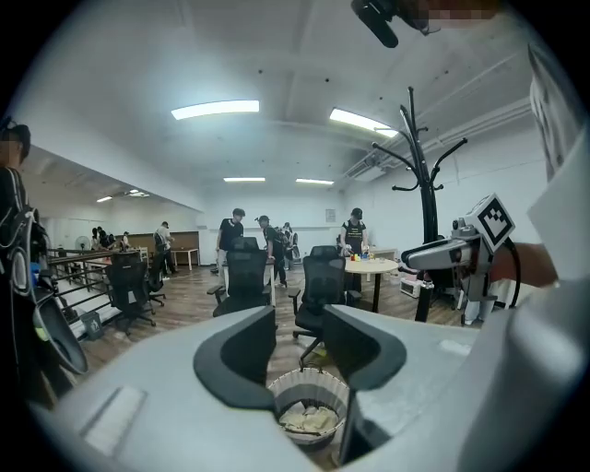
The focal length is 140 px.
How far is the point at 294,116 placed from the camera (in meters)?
2.186

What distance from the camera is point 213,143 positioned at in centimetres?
258.1

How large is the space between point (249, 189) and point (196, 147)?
2267 millimetres

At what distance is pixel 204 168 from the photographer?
11.450ft

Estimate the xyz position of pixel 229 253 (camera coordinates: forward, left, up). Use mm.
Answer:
(1577, 820, -170)

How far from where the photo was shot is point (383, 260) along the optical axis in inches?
75.07

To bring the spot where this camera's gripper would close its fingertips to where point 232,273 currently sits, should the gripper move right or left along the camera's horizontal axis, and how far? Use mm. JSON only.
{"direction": "left", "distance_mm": 764}

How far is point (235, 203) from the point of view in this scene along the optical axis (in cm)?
459.8

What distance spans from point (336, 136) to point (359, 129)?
53.9cm

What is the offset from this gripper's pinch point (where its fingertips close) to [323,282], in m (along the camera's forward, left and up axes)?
(1.397, -0.287, -0.438)

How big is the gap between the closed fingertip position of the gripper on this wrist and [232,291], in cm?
168.7

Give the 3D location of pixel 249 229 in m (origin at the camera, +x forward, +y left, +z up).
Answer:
(4.771, 1.688, 0.354)

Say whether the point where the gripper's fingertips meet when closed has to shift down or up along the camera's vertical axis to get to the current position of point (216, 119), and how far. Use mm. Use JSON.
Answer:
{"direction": "up", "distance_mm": 2347}

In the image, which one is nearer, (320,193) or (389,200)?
(389,200)

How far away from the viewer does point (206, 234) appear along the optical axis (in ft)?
14.663

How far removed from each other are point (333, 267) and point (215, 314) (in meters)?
1.320

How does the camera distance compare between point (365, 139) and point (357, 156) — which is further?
point (357, 156)

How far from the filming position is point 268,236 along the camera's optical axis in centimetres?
263.9

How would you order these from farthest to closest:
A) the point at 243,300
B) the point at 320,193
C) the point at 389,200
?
the point at 320,193 > the point at 389,200 > the point at 243,300

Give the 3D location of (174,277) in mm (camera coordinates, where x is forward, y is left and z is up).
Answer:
(3147, 3504, -1093)

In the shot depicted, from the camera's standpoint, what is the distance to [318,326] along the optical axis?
0.968 m

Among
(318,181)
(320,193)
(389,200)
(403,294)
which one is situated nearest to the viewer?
(403,294)

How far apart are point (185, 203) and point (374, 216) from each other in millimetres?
5530

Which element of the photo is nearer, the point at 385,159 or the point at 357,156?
the point at 385,159

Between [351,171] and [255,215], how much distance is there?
11.272ft

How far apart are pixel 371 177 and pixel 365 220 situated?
1.422 metres

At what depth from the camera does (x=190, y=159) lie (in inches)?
113.63
